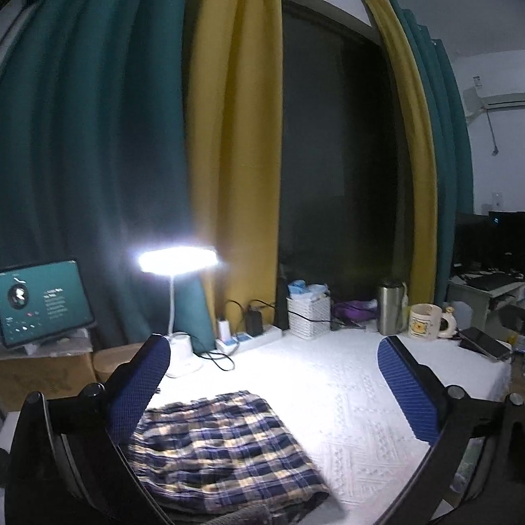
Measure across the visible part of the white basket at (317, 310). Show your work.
True size ≈ 12.3 cm
Edges: (289, 319), (330, 317)
Size in the image = √((330 − 289)² + (319 − 317)²) = 41 px
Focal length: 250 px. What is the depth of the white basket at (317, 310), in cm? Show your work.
Depth = focal length × true size ÷ size in the image = 250 × 12.3 ÷ 41 = 75.0 cm
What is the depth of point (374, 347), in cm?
60.0
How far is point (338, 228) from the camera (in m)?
0.925
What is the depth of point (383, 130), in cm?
95.0
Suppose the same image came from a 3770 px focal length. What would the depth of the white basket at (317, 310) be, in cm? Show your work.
Depth = focal length × true size ÷ size in the image = 3770 × 12.3 ÷ 41 = 1131.0 cm
